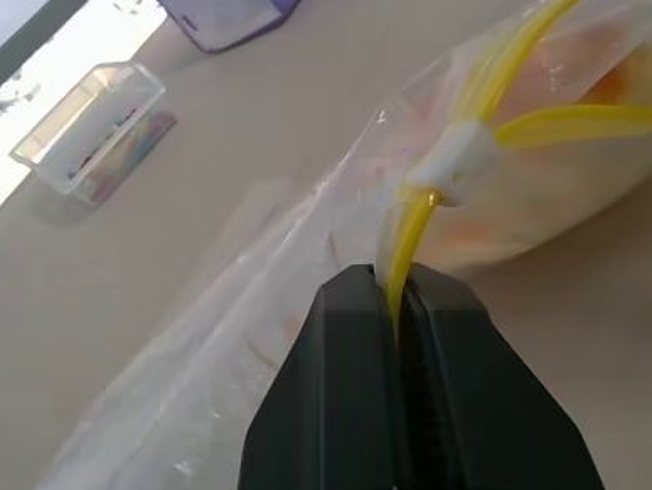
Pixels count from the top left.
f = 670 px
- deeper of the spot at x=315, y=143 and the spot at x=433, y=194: spot at x=315, y=143
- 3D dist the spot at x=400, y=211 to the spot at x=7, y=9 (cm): 74.5
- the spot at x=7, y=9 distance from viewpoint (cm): 69.7
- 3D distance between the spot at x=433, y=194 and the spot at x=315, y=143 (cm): 21.2
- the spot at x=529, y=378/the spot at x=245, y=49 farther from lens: spot at x=245, y=49
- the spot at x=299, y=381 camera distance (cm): 7.1
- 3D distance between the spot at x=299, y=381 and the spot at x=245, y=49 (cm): 40.6
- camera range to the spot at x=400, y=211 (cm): 8.9
